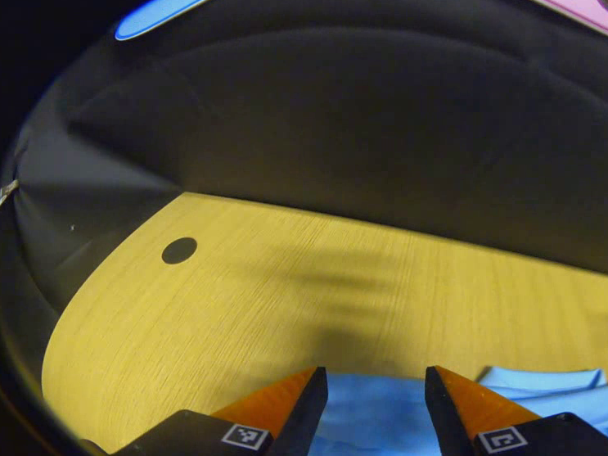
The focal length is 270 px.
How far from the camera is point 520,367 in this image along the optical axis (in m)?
0.142

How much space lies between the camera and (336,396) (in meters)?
0.167

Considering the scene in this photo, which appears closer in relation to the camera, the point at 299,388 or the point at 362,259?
the point at 299,388

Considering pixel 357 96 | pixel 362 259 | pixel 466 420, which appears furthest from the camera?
pixel 362 259

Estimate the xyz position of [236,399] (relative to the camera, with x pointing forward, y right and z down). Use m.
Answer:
(0.173, -0.072, 0.160)

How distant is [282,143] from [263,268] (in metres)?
0.158

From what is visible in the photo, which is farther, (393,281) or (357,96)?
(393,281)

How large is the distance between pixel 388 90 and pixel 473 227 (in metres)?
0.190

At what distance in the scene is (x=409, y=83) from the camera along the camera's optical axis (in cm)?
14.4

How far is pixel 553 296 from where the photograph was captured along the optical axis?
19.1cm

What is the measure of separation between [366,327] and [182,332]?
196mm

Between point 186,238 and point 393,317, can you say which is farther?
point 186,238

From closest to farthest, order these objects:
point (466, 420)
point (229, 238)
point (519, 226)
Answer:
point (466, 420)
point (519, 226)
point (229, 238)

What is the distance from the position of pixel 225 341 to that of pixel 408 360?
0.175 metres

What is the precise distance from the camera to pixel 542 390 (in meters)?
0.109

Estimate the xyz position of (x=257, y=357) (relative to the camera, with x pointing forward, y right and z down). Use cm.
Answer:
(20.8, -5.1, 12.9)

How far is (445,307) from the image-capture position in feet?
0.719

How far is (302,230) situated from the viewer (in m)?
0.343

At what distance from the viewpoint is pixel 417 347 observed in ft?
0.626

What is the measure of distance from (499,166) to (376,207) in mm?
147

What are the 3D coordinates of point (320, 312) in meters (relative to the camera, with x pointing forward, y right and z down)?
(0.241, 0.013, 0.093)

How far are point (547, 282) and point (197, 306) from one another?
430mm

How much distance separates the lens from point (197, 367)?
20.3 cm
